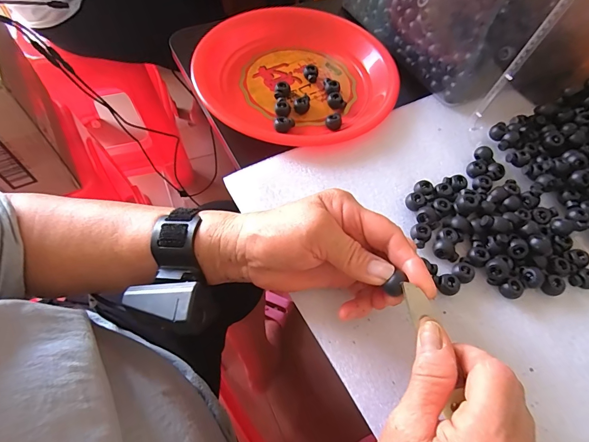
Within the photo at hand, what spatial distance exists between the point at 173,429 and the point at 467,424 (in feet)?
0.689

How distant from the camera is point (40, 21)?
71.4 centimetres

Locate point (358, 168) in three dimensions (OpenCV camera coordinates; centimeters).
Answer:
(6.5, -5.3, 35.7)

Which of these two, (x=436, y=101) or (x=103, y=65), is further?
(x=103, y=65)

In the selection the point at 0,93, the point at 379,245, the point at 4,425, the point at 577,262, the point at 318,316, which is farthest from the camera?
the point at 0,93

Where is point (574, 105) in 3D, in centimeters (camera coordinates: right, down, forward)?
(30.1, -12.4, 38.0)

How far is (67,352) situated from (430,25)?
1.465ft

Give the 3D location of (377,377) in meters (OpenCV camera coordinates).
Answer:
(0.062, 0.115, 0.257)

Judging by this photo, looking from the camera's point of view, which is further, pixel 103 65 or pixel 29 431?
pixel 103 65

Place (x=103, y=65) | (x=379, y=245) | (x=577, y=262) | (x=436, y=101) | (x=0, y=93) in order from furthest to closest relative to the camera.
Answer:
(x=103, y=65)
(x=0, y=93)
(x=436, y=101)
(x=577, y=262)
(x=379, y=245)

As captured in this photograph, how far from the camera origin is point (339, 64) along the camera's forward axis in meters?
0.453

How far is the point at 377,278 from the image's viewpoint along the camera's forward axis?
236 mm

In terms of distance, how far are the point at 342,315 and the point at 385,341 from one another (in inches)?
1.98

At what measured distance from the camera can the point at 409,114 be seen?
0.405 meters

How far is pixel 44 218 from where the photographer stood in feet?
0.950

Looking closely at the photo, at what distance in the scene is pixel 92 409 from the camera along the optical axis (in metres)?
0.210

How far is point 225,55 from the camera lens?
1.420 ft

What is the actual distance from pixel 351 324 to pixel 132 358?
0.618ft

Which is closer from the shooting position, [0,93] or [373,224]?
[373,224]

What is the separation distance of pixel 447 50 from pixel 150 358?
434 mm

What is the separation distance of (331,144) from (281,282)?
0.542 feet

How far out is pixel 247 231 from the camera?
0.836 ft

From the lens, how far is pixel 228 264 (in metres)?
0.268
